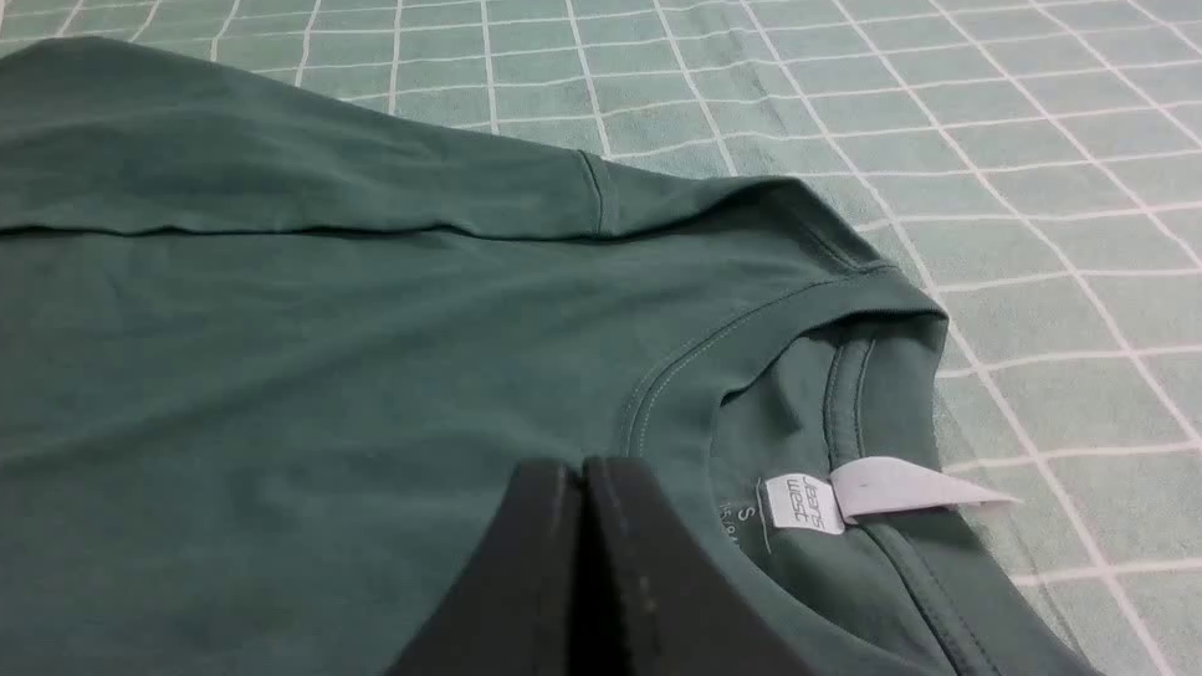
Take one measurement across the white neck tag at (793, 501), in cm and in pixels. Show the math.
Actual size: about 2.1 cm
Opposite edges: (762, 498), (836, 506)
Size in the image = sqrt((836 - 762)^2 + (506 - 498)^2) = 74 px
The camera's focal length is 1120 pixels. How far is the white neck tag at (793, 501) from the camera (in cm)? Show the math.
Depth = focal length * actual size / size in the image = 1120 * 2.1 / 74 = 31.8 cm
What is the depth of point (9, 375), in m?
0.383
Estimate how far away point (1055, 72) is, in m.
0.523
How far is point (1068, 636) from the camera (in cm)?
27.7
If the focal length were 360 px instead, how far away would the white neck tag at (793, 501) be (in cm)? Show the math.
Depth = focal length * actual size / size in the image = 360 * 2.1 / 74 = 10.2 cm
